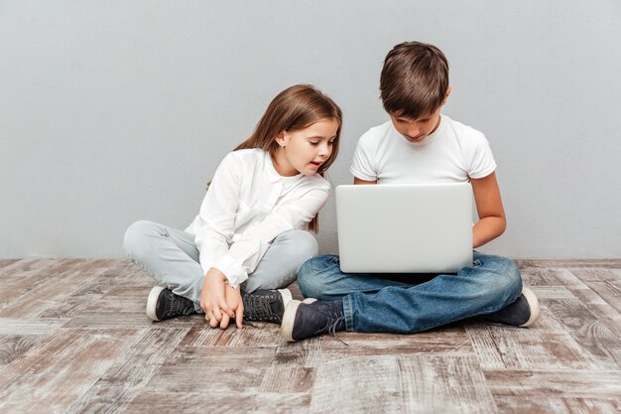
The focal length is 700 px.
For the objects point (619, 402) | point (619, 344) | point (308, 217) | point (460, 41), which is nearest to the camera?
point (619, 402)

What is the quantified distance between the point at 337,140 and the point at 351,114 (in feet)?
1.44

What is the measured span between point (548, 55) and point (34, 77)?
168 centimetres

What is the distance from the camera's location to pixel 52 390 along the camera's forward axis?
1.22 m

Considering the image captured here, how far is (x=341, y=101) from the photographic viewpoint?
2240 millimetres

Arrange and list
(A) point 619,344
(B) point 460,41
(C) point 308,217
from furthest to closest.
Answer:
(B) point 460,41
(C) point 308,217
(A) point 619,344

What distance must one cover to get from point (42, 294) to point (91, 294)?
143 millimetres

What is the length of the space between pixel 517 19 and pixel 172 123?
1149 millimetres

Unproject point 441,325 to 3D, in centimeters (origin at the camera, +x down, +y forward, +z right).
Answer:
(26, 153, 29)

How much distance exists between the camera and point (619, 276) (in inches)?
80.2

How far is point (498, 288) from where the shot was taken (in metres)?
1.49

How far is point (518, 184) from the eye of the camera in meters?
2.24

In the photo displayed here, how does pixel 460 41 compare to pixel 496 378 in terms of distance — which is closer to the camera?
pixel 496 378

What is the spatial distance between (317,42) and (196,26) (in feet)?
1.30

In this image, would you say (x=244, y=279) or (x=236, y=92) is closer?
(x=244, y=279)

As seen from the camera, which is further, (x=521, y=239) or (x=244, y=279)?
(x=521, y=239)

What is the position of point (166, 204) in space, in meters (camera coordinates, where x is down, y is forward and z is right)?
(-0.01, 2.36, -0.49)

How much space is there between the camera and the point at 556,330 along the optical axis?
152 cm

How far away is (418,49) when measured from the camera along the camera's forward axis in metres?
1.65

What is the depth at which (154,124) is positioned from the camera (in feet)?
7.59

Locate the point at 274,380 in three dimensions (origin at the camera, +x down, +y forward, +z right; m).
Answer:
(0.31, 1.25, -0.06)

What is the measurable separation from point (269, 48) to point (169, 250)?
0.84 m

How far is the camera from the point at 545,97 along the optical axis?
7.20ft
